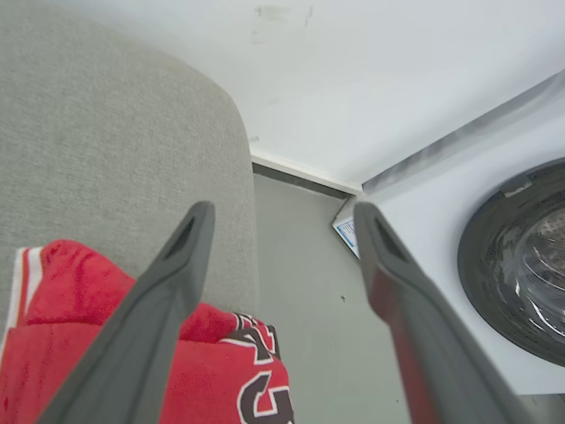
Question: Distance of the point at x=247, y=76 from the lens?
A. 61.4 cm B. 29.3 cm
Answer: A.

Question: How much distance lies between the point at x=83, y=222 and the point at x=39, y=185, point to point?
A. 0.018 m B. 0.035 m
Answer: B.

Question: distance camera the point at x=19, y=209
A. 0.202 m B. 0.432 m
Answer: A.

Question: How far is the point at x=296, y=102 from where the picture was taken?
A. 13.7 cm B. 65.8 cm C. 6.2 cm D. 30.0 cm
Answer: B.

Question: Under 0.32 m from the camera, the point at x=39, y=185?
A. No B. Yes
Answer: B.

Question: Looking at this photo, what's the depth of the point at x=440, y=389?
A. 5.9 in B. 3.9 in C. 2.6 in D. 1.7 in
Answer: C.

